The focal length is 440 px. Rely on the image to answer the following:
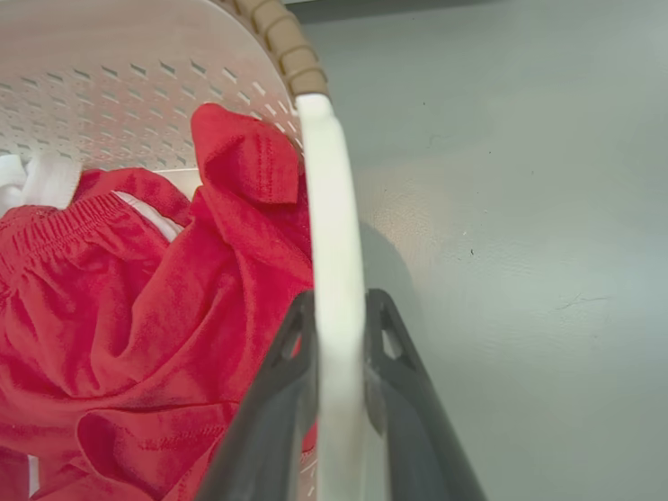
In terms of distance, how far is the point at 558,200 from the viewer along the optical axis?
0.745 feet

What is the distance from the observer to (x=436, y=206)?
0.784ft

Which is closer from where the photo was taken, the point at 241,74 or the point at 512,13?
the point at 241,74

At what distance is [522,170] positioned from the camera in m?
0.233

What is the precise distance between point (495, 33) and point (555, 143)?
6.8cm

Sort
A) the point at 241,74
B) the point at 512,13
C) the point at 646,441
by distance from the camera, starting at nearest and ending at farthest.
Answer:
the point at 241,74
the point at 646,441
the point at 512,13

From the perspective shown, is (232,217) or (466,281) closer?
(232,217)

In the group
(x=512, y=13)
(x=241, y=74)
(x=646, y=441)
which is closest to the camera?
(x=241, y=74)

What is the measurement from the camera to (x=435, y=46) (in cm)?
25.2

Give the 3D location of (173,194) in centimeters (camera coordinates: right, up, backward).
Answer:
(-7.8, 2.6, -22.5)

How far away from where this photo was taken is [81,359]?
0.621 feet

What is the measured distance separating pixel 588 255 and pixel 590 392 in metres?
0.068

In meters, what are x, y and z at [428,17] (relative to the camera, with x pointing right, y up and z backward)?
(0.052, 0.128, -0.256)

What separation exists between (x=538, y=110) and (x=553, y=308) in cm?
10.4

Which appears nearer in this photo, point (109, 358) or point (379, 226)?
point (109, 358)

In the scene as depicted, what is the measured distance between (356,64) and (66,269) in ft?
0.591

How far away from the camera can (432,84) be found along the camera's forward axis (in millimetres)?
249

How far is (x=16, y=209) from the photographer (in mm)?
223

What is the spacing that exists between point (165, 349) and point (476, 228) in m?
0.160

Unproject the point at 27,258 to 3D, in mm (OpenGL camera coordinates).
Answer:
(-133, -4, -201)

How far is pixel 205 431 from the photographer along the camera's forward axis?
181 millimetres

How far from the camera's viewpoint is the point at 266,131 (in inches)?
7.05

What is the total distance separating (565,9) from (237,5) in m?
0.193
